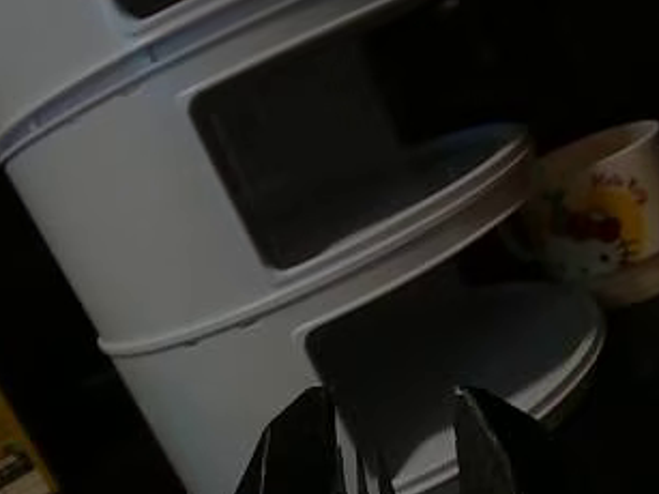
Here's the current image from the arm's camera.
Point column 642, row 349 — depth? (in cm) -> 40.5 cm
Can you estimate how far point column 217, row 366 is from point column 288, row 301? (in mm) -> 43 mm
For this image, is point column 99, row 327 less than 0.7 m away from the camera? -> Yes
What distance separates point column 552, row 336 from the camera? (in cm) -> 42.0 cm
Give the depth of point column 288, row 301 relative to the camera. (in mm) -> 334 mm
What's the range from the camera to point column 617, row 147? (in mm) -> 471 mm
